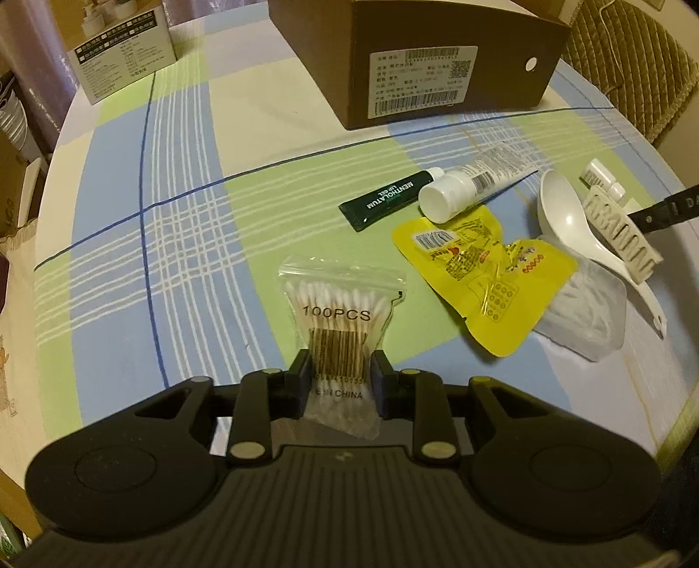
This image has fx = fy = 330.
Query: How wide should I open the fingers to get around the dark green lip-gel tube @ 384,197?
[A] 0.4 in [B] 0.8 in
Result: B
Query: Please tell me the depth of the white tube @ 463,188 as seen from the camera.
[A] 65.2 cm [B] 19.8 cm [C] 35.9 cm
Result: B
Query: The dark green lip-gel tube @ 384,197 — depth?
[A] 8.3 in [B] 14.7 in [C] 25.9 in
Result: A
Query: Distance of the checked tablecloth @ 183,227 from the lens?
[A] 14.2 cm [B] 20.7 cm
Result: B
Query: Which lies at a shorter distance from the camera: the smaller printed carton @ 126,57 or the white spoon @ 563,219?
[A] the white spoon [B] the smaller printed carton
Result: A
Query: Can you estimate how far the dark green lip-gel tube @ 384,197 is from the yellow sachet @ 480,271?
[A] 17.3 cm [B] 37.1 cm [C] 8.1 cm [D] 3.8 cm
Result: C
